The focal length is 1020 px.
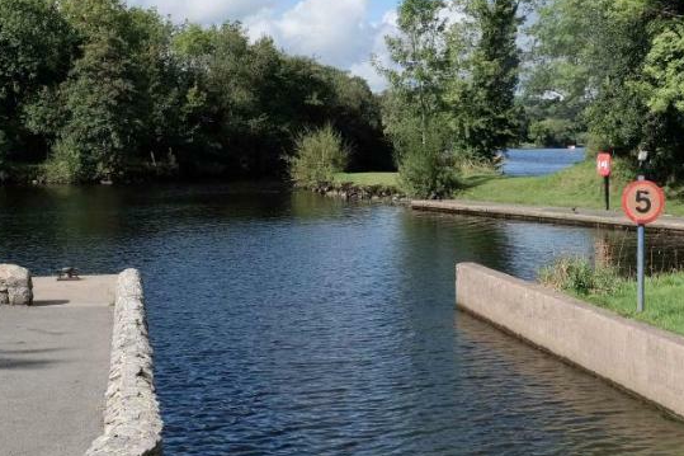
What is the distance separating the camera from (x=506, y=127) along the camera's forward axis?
184 feet

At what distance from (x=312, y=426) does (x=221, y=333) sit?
6231 mm

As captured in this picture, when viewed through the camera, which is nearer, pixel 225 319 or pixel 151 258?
pixel 225 319

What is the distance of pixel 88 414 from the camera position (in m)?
9.03

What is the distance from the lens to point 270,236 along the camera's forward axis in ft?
118

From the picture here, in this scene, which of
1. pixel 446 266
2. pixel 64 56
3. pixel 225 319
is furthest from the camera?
pixel 64 56

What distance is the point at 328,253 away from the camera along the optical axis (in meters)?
31.1

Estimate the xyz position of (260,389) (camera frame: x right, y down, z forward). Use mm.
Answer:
(-1119, 2286, 15193)

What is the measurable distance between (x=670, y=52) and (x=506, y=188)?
42.7 ft

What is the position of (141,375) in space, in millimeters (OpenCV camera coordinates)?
(-1695, 1248, 9253)

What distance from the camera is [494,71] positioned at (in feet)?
180

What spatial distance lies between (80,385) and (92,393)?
13.9 inches

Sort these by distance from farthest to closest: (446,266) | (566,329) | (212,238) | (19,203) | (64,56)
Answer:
1. (64,56)
2. (19,203)
3. (212,238)
4. (446,266)
5. (566,329)

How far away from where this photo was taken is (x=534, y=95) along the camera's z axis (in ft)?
197

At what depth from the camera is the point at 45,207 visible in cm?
4925

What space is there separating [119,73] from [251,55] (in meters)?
12.8

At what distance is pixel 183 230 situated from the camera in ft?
125

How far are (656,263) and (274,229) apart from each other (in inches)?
667

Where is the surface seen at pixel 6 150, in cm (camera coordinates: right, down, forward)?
(-2113, -512, 6824)

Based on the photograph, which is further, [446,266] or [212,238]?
[212,238]

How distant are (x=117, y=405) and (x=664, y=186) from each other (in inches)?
1442

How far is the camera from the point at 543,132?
60658mm

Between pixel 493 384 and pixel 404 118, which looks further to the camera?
pixel 404 118
